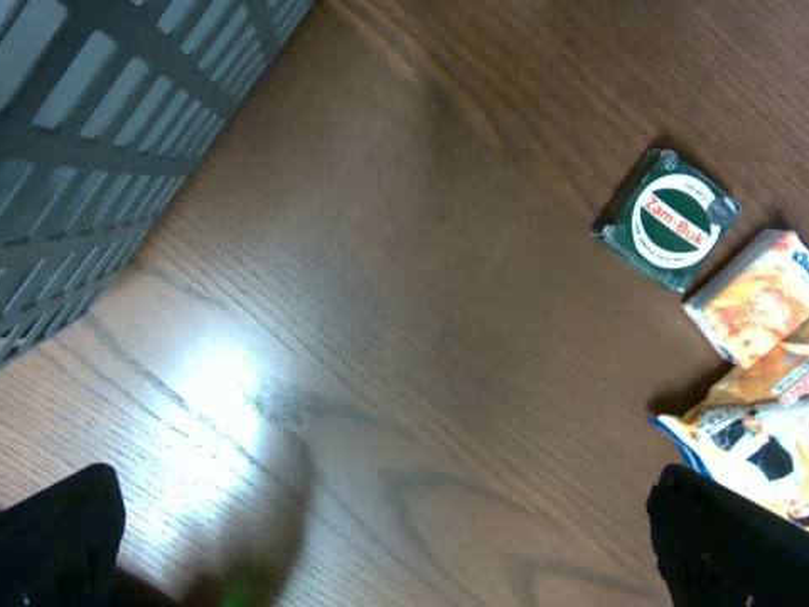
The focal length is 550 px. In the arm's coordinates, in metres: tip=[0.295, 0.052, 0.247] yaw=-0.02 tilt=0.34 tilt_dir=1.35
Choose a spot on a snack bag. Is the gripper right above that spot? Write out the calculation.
Snack bag: at (787, 435)
Where the gripper would land: (352, 308)
Offset right in the image: about 0.258 m
Offset up in the image: about -0.071 m
Image right, in the arm's axes = (cos(yaw), sin(yaw)) = (cos(-0.02), sin(-0.02)) = (1.000, -0.020)
Image up, in the arm's axes = (-sin(yaw), cos(yaw)) = (0.020, 1.000)
Move = offset right * image right + offset up * image up = 0.258 * (1.000, -0.020) + (-0.071) * (0.020, 1.000) = (0.257, -0.076) m
New position = tip + move = (0.295, 0.052) + (0.257, -0.076) = (0.552, -0.024) m
Length of the move = sqrt(0.257^2 + (-0.076)^2) = 0.268 m
Lined up (within 0.02 m)? 0.268 >= 0.02, so no
